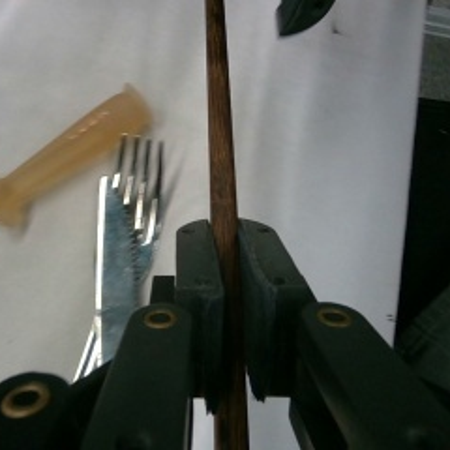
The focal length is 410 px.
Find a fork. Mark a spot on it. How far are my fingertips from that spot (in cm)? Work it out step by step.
Where the fingertips would meet: pixel (224, 252), depth ≈ 11.4 cm
Fork: pixel (130, 194), depth ≈ 17.8 cm
Forward = object depth - fingertip depth = 17.8 - 11.4 = 6.4 cm
Right of the fingertips ≈ -3.5 cm
Down from the fingertips ≈ -2.1 cm
Total distance = √(forward² + right² + down²) = √(6.4² + (-3.5)² + (-2.1)²) = 7.6 cm
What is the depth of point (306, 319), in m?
0.069
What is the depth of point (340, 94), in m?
0.199
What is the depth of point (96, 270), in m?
0.167
